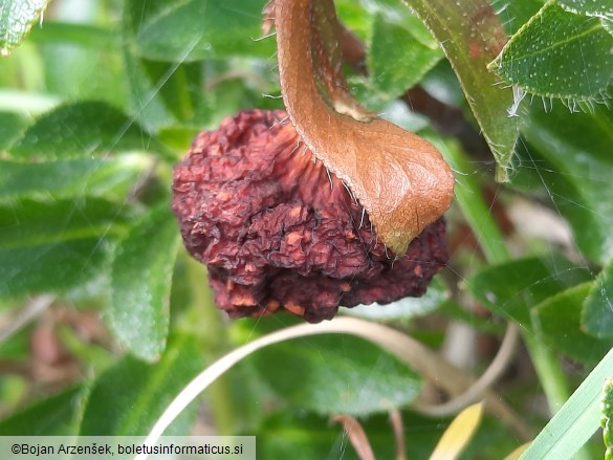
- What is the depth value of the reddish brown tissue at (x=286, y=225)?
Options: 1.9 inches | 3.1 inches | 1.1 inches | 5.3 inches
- 3.1 inches
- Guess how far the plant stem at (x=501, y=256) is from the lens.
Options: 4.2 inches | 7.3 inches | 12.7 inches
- 4.2 inches
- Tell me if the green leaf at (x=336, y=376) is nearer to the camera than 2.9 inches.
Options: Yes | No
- No
